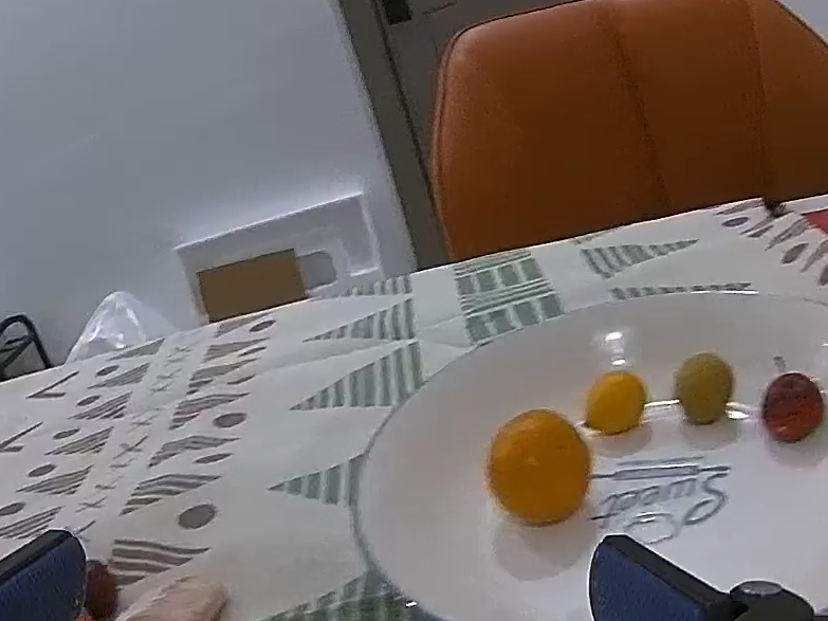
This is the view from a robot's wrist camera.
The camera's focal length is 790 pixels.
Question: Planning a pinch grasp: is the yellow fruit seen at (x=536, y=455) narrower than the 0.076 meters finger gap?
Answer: Yes

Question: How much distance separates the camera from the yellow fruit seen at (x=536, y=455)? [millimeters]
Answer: Around 258 millimeters

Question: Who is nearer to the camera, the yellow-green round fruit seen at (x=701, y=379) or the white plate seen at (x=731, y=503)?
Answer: The white plate

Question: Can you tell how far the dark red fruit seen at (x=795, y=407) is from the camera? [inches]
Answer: Around 9.9 inches

